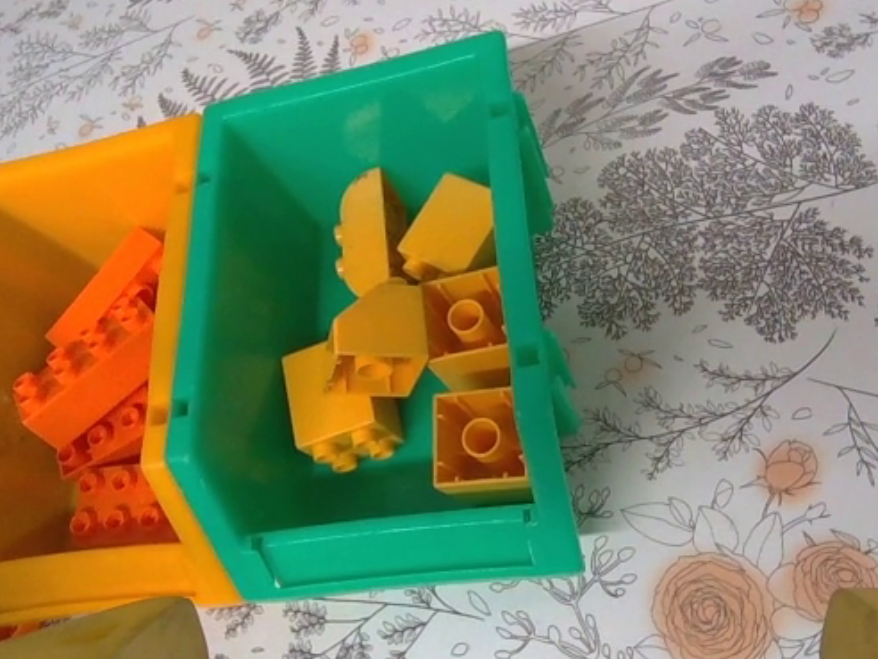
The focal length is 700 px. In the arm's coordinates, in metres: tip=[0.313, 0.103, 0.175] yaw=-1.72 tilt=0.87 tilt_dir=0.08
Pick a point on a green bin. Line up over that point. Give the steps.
Green bin: at (411, 558)
Going straight down, the gripper lands at: (636, 640)
Offset right in the picture ~ -0.067 m
Offset up in the picture ~ 0.026 m
Picture right, in the arm's axes = (cos(yaw), sin(yaw)) = (cos(-1.72), sin(-1.72)) = (-0.149, -0.989)
Picture up, in the arm's axes = (-sin(yaw), cos(yaw)) = (0.989, -0.149)
Move = offset right * picture right + offset up * picture up = -0.067 * (-0.149, -0.989) + 0.026 * (0.989, -0.149) = (0.036, 0.062) m
Goal = tip + move = (0.313, 0.103) + (0.036, 0.062) = (0.349, 0.165) m
Distance to move = sqrt(0.036**2 + 0.062**2) = 0.072 m
Lined up before the move (within 0.02 m)? 0.072 >= 0.02, so no
